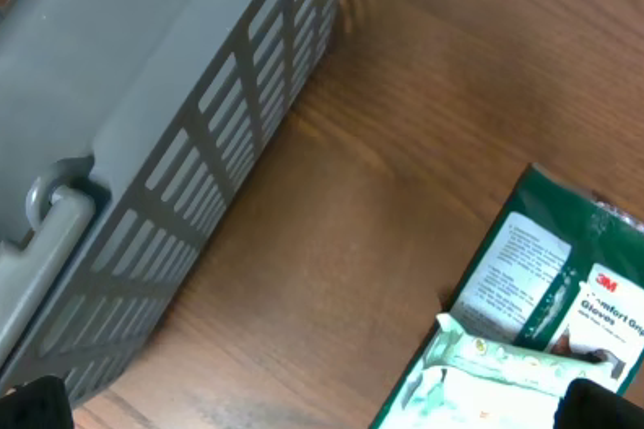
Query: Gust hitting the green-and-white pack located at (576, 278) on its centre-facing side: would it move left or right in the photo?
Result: right
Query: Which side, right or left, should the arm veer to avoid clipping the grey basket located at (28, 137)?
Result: right
